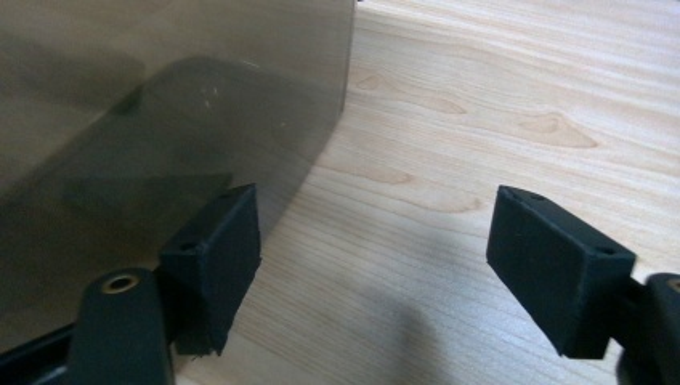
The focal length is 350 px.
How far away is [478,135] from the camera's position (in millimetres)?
183

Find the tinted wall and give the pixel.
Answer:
(161,121)

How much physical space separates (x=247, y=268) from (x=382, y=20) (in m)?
0.22

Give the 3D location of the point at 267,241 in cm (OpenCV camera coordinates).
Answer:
(-3.1, 2.1, 14.9)

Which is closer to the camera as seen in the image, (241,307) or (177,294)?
(177,294)

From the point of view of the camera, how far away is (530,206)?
0.280ft

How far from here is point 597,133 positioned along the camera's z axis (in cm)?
18.2

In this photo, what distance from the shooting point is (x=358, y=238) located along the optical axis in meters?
0.15

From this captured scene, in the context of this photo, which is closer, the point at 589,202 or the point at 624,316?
the point at 624,316

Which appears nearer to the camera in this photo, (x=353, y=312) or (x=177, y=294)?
(x=177, y=294)

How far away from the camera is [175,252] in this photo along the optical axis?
6.5 centimetres

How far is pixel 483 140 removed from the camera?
18.1 cm

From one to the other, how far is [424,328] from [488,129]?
11.2 cm

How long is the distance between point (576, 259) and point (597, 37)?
238 millimetres

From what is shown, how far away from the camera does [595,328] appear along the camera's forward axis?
0.228 feet

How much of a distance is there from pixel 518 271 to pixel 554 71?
179 mm

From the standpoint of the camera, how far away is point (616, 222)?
15.2 cm

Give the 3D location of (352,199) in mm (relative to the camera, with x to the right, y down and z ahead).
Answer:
(6, 3, 161)
